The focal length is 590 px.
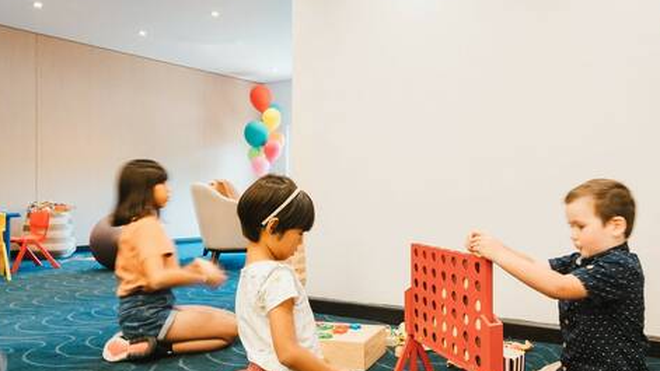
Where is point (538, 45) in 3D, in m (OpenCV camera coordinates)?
(1.12, -0.75, 3.08)

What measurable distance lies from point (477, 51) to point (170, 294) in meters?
2.11

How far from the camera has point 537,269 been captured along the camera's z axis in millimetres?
1730

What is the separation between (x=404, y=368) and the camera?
101 inches

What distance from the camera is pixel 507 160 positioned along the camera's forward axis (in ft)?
10.4

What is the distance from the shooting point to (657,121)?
272 centimetres

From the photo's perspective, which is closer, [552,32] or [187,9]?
[552,32]

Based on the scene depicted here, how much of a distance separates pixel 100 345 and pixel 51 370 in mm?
457

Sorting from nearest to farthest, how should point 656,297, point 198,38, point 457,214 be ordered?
point 656,297
point 457,214
point 198,38

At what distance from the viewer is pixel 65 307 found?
4.29m

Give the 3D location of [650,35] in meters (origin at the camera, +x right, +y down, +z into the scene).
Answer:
(1.55, -0.73, 2.75)

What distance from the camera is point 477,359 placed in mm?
1795

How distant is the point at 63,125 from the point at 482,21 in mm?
6697

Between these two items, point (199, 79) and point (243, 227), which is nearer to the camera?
point (243, 227)

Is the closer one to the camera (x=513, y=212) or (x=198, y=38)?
(x=513, y=212)

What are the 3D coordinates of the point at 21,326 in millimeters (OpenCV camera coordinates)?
(-1835, 851, 3658)

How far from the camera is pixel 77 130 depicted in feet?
27.8

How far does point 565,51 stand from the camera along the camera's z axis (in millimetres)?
2995

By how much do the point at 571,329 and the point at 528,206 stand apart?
1290mm

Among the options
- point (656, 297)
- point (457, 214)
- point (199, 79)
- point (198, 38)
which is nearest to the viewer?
point (656, 297)

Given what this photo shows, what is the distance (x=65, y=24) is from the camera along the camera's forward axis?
24.8ft

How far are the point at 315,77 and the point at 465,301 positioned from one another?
7.97 feet

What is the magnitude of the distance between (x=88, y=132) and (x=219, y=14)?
9.44 feet
